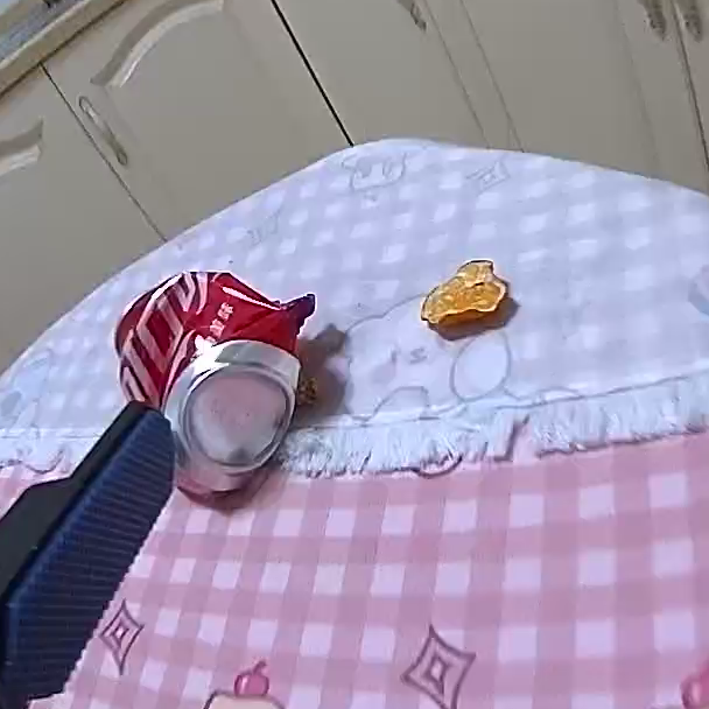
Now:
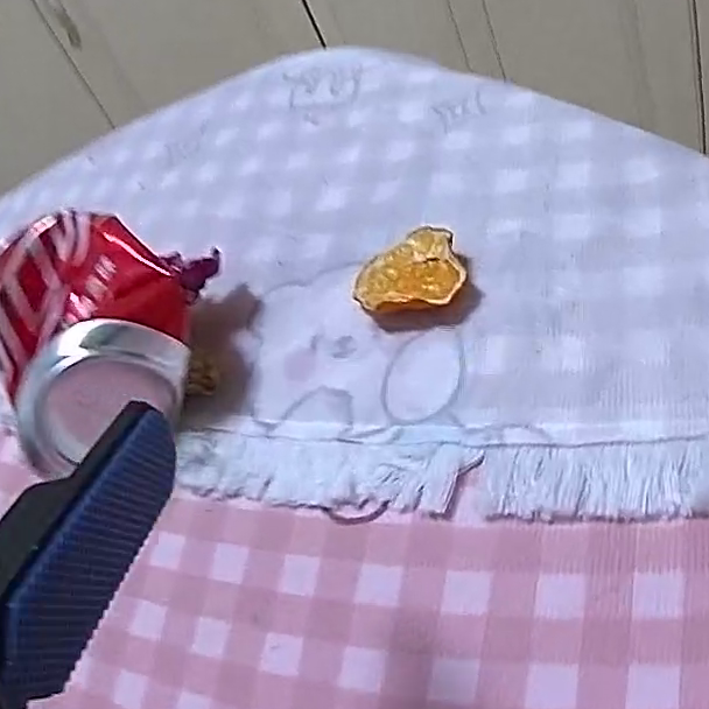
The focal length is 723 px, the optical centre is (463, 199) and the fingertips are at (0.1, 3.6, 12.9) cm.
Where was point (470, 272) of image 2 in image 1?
[508, 289]
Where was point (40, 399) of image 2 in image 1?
[186, 410]
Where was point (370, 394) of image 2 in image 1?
[441, 385]
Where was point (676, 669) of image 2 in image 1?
[688, 541]
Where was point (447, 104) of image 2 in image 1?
[478, 173]
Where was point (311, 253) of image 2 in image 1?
[383, 295]
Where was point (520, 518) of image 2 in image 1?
[562, 451]
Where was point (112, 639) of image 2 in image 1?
[244, 597]
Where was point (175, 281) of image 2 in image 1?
[284, 315]
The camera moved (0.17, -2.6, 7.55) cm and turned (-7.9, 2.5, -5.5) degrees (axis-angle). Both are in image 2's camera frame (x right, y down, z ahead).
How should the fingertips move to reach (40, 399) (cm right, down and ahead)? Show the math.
Match in image 1: (186, 410)
Lens distortion: too large to triangulate
Depth ≈ 17.9 cm
Right of the camera ≈ -12.4 cm
Down from the camera ≈ 5.8 cm
From the fingertips = (right, down, depth) - fingertips = (-12.4, 5.8, 17.9) - (0.1, 3.6, 12.9) = (-12.5, 2.2, 5.0) cm
Between the fingers? no
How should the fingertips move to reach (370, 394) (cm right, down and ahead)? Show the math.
Match in image 1: (441, 385)
Lens distortion: small
Without the rotation = (441, 385) rotated by (7.9, -2.5, 5.5) degrees = (398, 278)
Disparity in y = 278 - 394 = -116 px
Pixels from centre = 278 - 199 = 79 px
Depth = (focal length · move down - pixels from centre · move ahead) / disparity = (723 · (-2.6) - 79 · 7.55) / (-116) = (-1879.8 - 596.45) / (-116) = -2476.25 / (-116) = 21.3 cm
Right of the camera ≈ -2.8 cm
Down from the camera ≈ 6.0 cm
From the fingertips = (right, down, depth) - fingertips = (-2.8, 6.0, 21.3) - (0.1, 3.6, 12.9) = (-2.9, 2.4, 8.4) cm
Between the fingers? no
